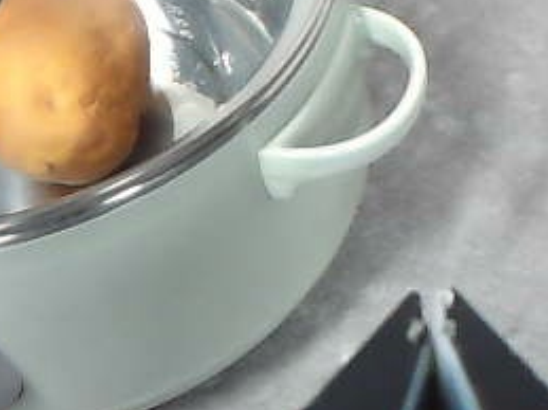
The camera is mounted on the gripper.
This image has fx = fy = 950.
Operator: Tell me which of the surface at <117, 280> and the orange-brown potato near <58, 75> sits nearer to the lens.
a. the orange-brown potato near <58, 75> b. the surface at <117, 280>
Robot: b
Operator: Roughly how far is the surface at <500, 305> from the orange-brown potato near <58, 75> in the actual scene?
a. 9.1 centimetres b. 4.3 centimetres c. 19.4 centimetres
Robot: c
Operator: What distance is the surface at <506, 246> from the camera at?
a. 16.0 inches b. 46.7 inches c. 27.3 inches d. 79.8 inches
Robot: a
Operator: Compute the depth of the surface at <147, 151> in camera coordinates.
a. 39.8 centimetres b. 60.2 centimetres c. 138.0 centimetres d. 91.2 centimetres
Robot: a
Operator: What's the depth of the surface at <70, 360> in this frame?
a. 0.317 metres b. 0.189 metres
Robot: a
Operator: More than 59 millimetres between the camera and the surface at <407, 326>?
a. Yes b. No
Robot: a
